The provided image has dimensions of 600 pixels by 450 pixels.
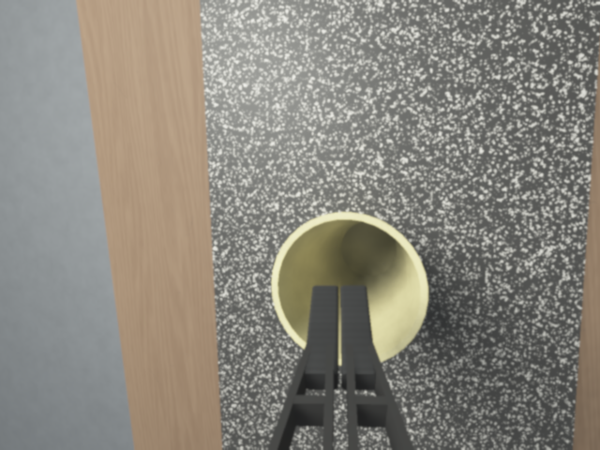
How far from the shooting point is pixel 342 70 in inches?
9.55

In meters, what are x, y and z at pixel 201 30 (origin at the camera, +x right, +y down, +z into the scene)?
(-0.083, -0.166, 0.278)

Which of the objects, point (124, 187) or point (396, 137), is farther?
point (124, 187)

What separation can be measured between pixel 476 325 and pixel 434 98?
0.573ft

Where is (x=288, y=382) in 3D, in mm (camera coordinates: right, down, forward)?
(-9, 140, 283)

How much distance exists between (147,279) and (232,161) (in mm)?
146

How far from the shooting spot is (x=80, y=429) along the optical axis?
57.45 inches

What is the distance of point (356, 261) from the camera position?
9.83 inches

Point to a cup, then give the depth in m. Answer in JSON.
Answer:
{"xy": [352, 266], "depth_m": 0.251}

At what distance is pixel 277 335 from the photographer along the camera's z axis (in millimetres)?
282

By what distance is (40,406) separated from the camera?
4.971 feet

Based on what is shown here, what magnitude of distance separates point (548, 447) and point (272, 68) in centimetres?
36.6

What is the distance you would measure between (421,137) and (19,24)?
175.9 centimetres

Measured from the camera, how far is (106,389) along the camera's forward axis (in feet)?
4.57

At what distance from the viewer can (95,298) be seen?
53.52 inches

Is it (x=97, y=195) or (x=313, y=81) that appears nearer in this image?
(x=313, y=81)

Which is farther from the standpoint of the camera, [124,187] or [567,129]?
[124,187]

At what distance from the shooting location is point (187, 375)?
31.8 cm
